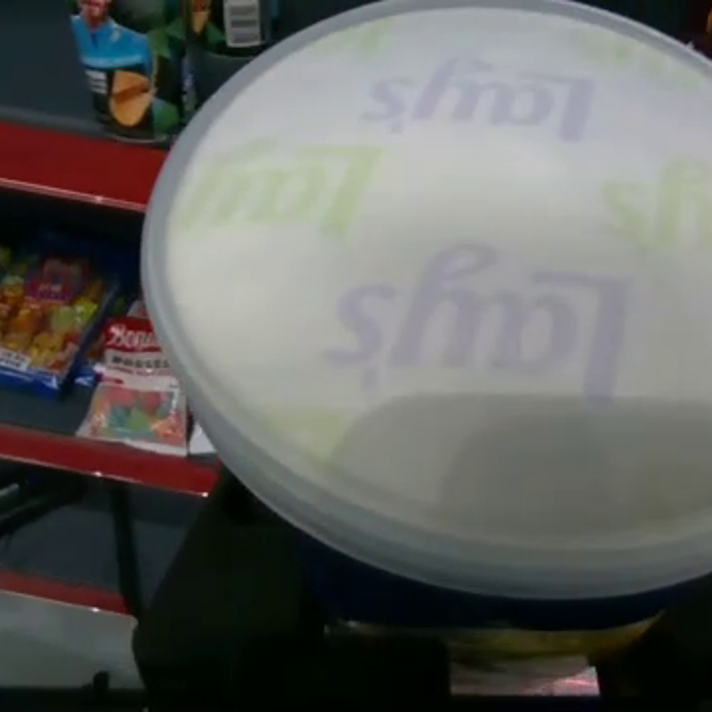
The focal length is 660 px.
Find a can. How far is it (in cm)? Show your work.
Location: (135, 70)
Edges: (85, 77), (185, 62)
Size in pixels = sqrt((185 - 85)^2 + (77 - 62)^2) = 101 px
Physical size ≈ 5.9 cm
Distance = focal length * physical size / size in pixels = 660 * 5.9 / 101 = 38.6 cm
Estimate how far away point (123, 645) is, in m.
1.03
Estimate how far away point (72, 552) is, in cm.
105.1
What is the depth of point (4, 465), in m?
1.08
